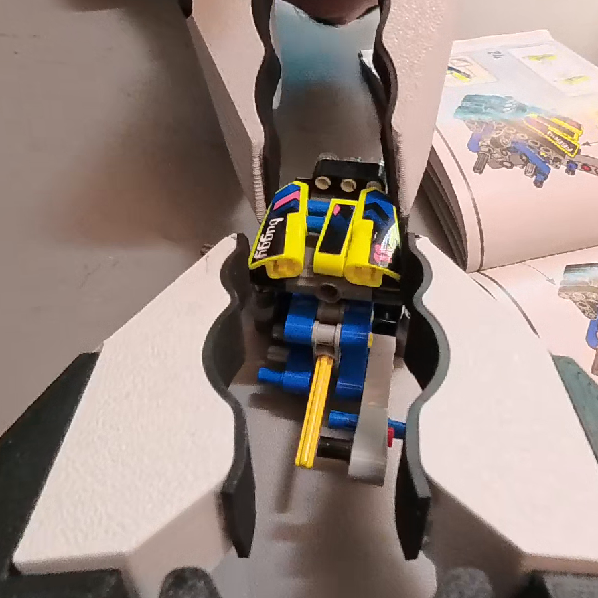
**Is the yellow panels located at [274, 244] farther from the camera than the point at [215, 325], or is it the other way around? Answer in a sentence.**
My answer is the yellow panels located at [274, 244].

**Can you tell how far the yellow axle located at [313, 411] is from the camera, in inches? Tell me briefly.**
Depth: 5.5 inches.

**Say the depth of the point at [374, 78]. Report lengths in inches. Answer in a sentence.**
That's 9.8 inches.

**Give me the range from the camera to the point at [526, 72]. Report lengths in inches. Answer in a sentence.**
The camera is 9.7 inches from the point at [526, 72].

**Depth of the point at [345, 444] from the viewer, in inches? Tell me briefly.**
Around 5.7 inches.

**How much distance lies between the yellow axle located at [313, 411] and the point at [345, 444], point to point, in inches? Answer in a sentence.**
My estimate is 0.5 inches.

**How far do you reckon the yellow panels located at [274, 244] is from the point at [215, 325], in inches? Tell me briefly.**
Somewhere around 2.1 inches.

